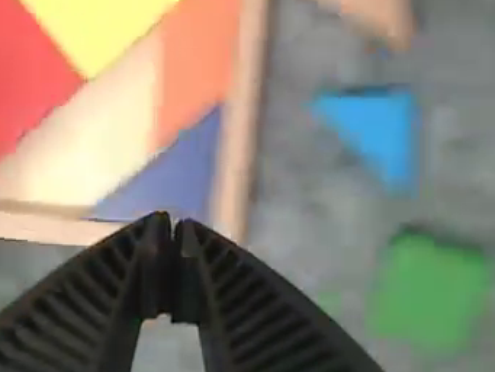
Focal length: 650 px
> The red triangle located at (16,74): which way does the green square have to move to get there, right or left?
left
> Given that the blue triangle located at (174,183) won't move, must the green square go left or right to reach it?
left
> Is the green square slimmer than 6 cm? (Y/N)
Y
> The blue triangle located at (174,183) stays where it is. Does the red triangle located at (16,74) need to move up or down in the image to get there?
down
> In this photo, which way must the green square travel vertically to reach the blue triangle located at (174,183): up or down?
up
